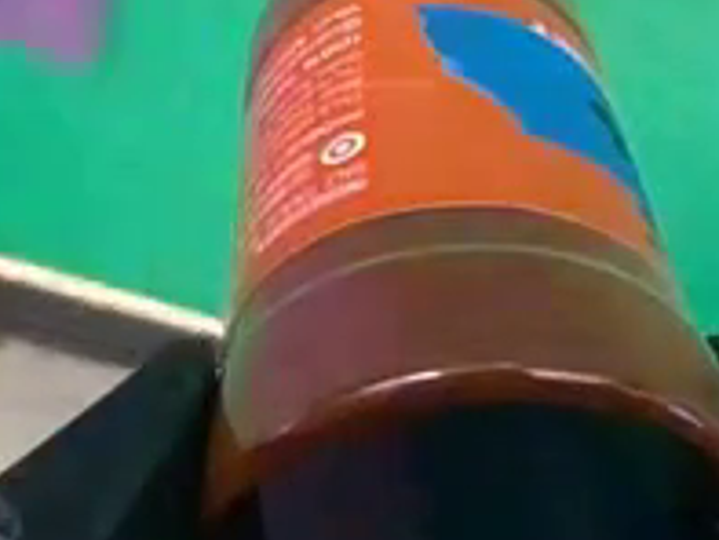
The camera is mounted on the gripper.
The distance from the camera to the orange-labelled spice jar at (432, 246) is 9 cm.
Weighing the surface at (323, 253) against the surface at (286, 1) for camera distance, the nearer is the surface at (323, 253).
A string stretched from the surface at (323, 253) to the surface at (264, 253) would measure 1 cm.
